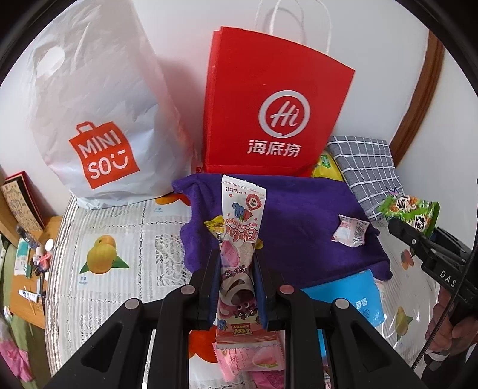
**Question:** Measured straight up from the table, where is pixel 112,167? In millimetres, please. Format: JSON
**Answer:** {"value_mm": 89}

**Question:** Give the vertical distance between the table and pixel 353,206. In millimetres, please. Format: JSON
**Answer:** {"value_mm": 23}

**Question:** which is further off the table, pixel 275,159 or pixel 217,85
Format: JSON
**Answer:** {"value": "pixel 217,85"}

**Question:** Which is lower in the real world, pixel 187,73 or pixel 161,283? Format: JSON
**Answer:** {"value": "pixel 161,283"}

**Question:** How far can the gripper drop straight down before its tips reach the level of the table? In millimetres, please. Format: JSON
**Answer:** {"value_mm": 114}

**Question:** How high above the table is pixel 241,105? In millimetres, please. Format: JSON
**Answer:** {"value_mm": 156}

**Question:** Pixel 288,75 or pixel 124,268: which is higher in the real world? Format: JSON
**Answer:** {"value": "pixel 288,75"}

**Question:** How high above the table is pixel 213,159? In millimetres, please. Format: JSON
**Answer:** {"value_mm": 58}

